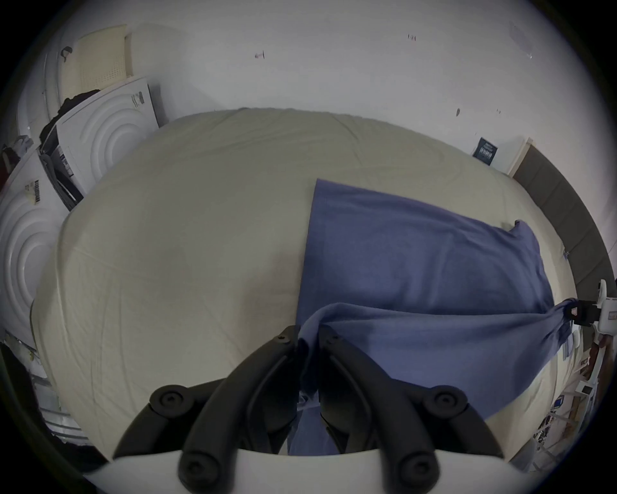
- Which is closer: pixel (x=272, y=169), pixel (x=155, y=277)?
- pixel (x=155, y=277)
- Which is closer: pixel (x=179, y=260), pixel (x=174, y=176)?
- pixel (x=179, y=260)
- Which is closer: pixel (x=161, y=250), pixel (x=411, y=188)?
- pixel (x=161, y=250)
- So how far away from us is pixel (x=404, y=301) in this picture?
- about 0.180 meters
